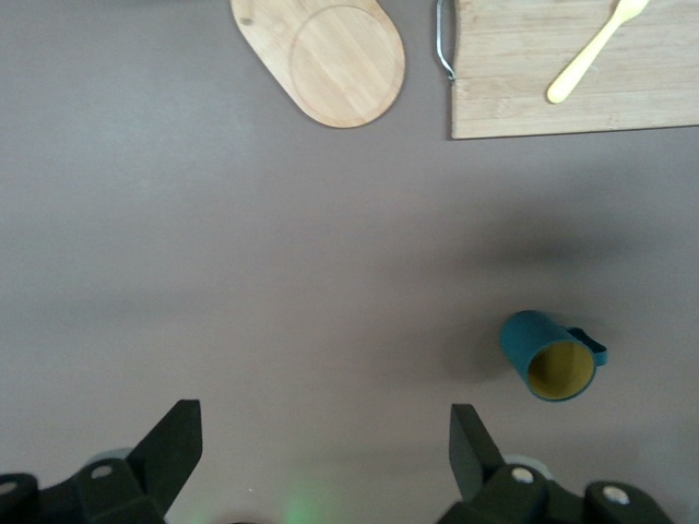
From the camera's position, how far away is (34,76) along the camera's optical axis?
0.480 m

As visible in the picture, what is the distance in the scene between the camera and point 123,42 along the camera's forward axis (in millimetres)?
473

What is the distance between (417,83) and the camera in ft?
1.609

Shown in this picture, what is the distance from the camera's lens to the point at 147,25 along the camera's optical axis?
1.538ft

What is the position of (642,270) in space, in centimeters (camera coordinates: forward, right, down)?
(55.7, 38.5, 0.5)

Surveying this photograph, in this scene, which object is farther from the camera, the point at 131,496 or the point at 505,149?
the point at 505,149

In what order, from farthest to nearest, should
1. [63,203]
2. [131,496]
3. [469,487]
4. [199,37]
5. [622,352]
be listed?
[622,352] > [63,203] > [199,37] > [469,487] > [131,496]

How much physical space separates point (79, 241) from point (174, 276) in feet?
0.409

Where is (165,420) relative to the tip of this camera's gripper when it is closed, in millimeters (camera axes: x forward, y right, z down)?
(-30, -49, -13)

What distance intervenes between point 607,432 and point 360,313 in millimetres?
416

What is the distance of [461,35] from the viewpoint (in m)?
0.462

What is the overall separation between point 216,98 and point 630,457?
77.0cm

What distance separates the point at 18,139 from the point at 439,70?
50.3cm

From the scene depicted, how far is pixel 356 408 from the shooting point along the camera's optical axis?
60.3cm

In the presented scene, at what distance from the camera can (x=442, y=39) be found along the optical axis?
0.475m

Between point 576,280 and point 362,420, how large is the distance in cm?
35.3

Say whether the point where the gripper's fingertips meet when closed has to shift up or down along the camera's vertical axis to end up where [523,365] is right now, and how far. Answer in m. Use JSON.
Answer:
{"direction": "down", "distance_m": 0.053}

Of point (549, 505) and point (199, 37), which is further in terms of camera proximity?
point (199, 37)

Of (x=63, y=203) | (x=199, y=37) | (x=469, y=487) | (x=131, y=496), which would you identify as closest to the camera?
(x=131, y=496)

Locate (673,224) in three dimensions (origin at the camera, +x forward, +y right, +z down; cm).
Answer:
(54.1, 41.4, -5.5)

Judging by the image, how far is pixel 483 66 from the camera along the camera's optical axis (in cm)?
47.0

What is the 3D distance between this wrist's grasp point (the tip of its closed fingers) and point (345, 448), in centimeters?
50.0

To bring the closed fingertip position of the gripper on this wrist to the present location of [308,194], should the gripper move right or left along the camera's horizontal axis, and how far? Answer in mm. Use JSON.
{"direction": "left", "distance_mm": 44}

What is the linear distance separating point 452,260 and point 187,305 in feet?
1.156

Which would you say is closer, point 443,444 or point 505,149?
point 505,149

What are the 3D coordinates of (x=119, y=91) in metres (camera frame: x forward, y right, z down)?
(0.486, -0.270, -0.204)

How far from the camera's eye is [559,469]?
25.15 inches
